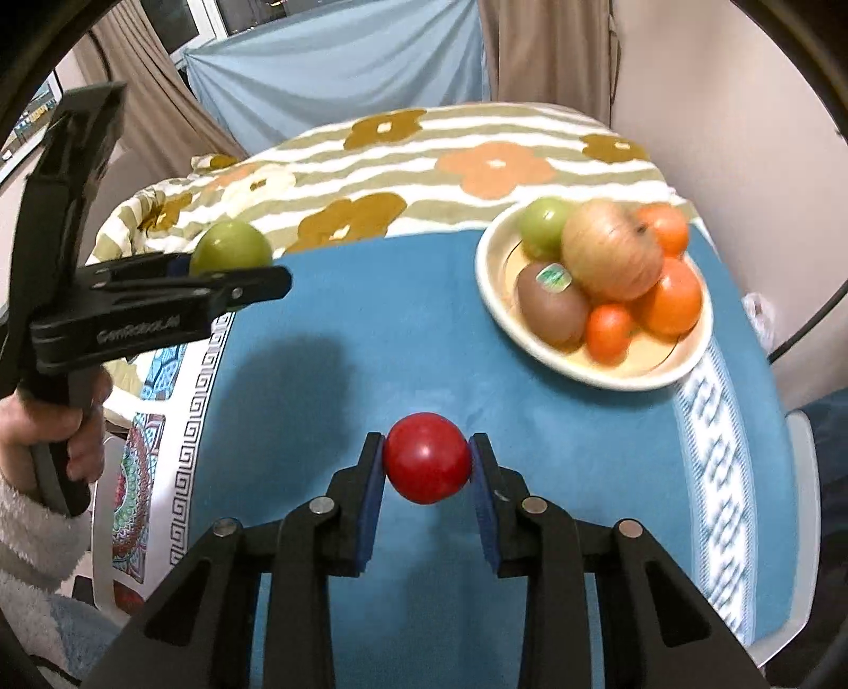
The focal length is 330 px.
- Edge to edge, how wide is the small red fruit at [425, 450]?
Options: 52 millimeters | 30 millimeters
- 30 millimeters
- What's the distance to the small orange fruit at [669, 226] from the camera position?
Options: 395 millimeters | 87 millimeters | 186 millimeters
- 186 millimeters
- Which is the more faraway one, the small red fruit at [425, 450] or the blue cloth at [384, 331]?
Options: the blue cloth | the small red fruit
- the blue cloth
